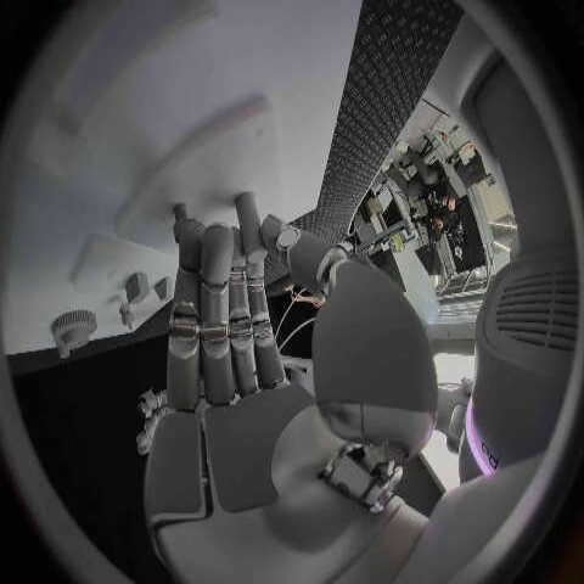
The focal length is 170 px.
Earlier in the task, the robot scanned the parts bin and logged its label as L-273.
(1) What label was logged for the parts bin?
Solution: L-273
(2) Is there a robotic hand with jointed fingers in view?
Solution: Yes, a robotic hand with jointed fingers is in view.
(3) Does the board at pixel (214, 164) lie beyond 20 centimeters of the camera? True or false?
Solution: false
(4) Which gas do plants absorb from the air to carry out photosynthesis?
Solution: Plants absorb carbon dioxide to carry out photosynthesis.
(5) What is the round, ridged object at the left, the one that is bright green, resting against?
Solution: The round, ridged object is not bright green but pale grey or white, and it is against the pale surface.
(6) Between the spot at pixel (338, 157) and the spot at pixel (247, 194), what's closest to the camera? Use a full sentence.
Solution: Depth-wise, of the spot at pixel (338, 157) and the spot at pixel (247, 194), the nearer is the spot at pixel (247, 194).
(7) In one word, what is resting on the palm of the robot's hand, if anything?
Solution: Nothing
